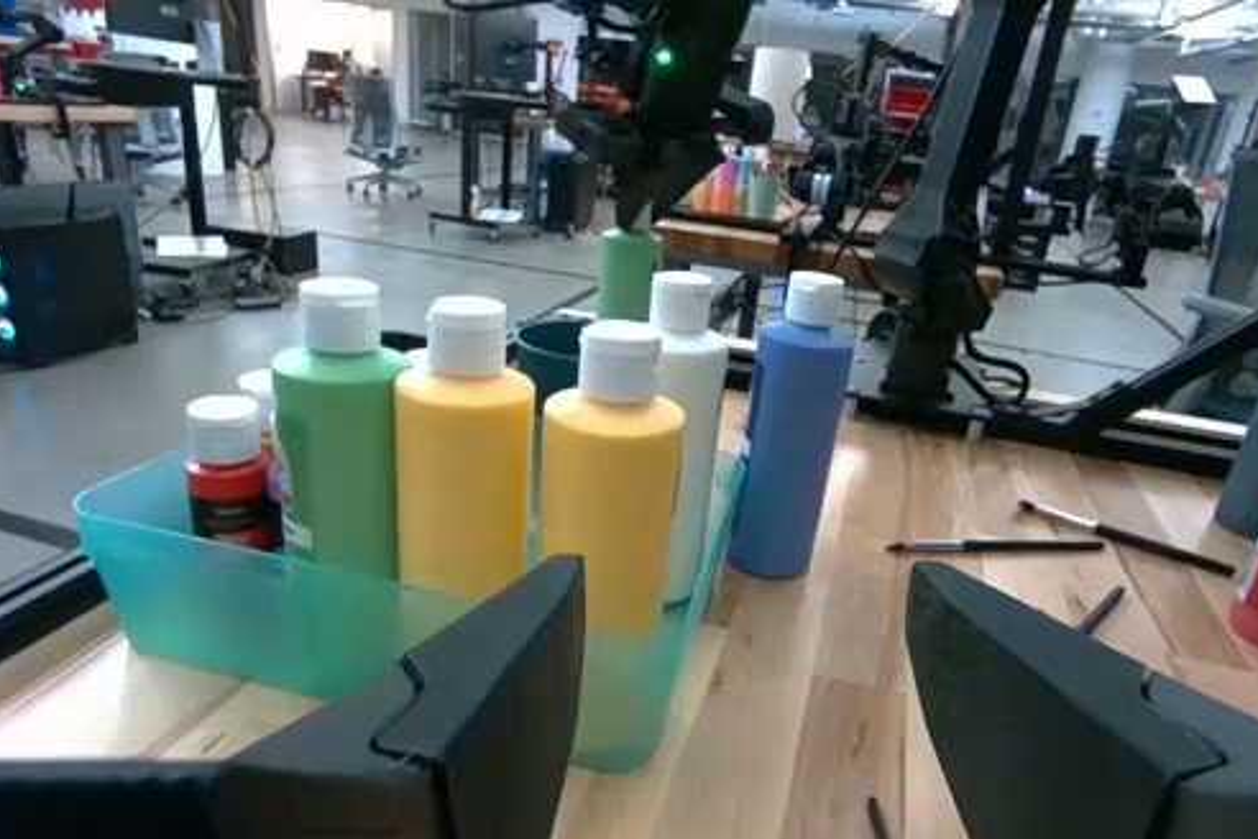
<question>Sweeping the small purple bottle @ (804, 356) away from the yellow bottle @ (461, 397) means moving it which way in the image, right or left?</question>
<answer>right</answer>
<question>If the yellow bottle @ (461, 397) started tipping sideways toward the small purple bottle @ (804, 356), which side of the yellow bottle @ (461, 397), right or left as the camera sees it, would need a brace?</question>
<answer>right</answer>
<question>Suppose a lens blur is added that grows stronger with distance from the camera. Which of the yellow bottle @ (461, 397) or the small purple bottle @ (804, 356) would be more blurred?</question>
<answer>the small purple bottle</answer>
